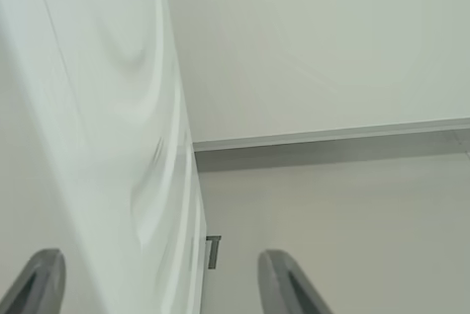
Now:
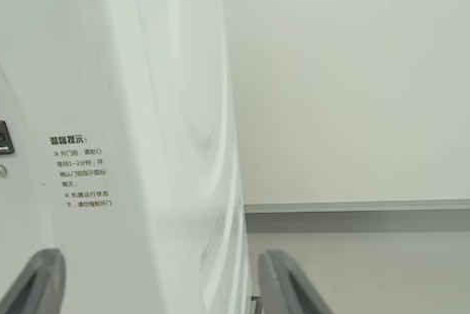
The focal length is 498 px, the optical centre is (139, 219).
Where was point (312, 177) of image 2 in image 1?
[265, 109]
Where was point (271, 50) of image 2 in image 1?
out of view
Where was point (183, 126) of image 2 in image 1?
[94, 35]
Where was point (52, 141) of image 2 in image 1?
out of view
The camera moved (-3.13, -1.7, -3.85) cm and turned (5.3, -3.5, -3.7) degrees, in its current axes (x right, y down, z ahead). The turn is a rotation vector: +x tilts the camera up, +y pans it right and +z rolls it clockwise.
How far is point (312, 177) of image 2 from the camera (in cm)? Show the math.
Match in image 1: (265, 109)
Lens distortion: small
With the camera's turn undone = (265, 109) rotated by (-5.3, 3.5, 3.7) degrees = (301, 164)
Parallax in y = 164 - 177 = -13 px
Pixels from centre = 164 - 219 = -55 px
Depth = (focal length * move down - pixels from centre * move ahead) / parallax = (498 * (-1.7) - (-55) * (-3.85)) / (-13) = (-846.6 - 211.75) / (-13) = -1058.35 / (-13) = 81.4 cm
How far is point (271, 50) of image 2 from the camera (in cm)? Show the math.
Match in image 1: out of view, so can't triangulate
Depth ~ 71.8 cm
